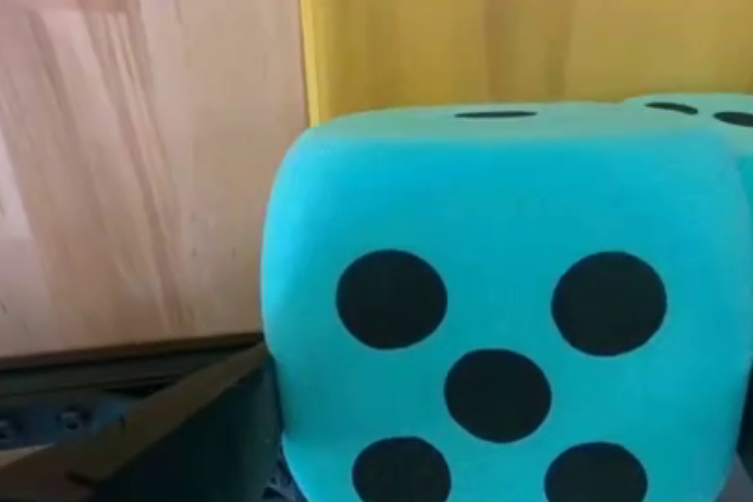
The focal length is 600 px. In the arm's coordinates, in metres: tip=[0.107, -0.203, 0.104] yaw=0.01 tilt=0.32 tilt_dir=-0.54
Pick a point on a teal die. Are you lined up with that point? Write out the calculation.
Teal die: at (510, 291)
Going straight down, the gripper lands at: (507, 361)
Gap right in the picture ≈ -0.005 m
Gap up in the picture ≈ 0.024 m
Picture right, in the arm's axes = (cos(yaw), sin(yaw)) = (cos(0.01), sin(0.01)) = (1.000, 0.010)
Picture up, in the arm's axes = (-sin(yaw), cos(yaw)) = (-0.010, 1.000)
Move = gap right × picture right + gap up × picture up = -0.005 × (1.000, 0.010) + 0.024 × (-0.010, 1.000) = (-0.005, 0.024) m
Goal = tip + move = (0.107, -0.203) + (-0.005, 0.024) = (0.102, -0.179) m
Length of the move = √((-0.005)² + 0.024²) = 0.025 m
Lined up (within 0.02 m)? 0.025 ≥ 0.02, so no
